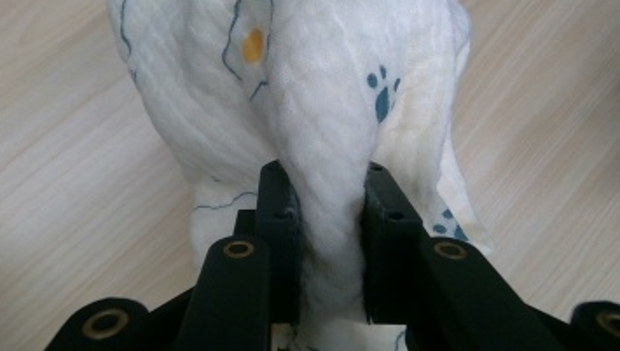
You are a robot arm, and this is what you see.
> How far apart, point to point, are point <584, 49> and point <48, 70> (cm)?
36.7
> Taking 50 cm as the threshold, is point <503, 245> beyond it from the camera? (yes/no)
no
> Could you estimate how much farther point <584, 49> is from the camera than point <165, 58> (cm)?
18.0
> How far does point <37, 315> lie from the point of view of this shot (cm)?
19.9
